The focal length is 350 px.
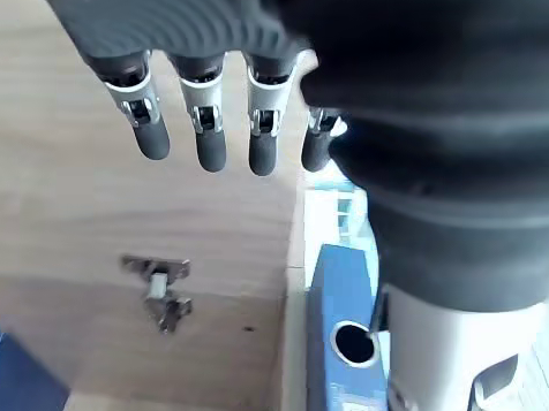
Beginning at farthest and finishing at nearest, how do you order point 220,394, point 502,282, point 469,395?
1. point 220,394
2. point 469,395
3. point 502,282

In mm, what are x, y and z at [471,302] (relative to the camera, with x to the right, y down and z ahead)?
(37, 18, 68)

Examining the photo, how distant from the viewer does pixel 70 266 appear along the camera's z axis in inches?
11.75

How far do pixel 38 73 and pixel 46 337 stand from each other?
1.088 feet

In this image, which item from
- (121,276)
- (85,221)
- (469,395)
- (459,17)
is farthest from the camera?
(121,276)

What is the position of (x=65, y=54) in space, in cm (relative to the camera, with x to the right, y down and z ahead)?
(-11.8, -8.5, 19.8)

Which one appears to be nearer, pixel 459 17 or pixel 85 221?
pixel 459 17

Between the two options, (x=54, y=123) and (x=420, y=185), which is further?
(x=54, y=123)

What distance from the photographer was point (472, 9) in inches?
1.48

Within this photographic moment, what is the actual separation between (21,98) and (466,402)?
0.885 feet

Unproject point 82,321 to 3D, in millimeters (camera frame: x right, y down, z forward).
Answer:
(-209, 126, 362)

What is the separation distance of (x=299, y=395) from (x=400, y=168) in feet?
0.665

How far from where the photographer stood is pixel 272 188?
0.233m

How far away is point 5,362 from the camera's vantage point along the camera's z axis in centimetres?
39.3

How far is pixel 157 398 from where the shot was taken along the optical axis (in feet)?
1.574

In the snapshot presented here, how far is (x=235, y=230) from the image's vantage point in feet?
0.839

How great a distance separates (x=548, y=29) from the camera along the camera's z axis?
37 millimetres

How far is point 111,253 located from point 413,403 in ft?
0.833

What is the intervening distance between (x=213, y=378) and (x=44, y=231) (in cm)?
26.7

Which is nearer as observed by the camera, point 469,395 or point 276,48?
point 276,48

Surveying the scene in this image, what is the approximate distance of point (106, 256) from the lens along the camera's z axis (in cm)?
28.6

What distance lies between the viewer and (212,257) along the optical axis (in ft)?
0.895

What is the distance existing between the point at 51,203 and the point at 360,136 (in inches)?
10.58
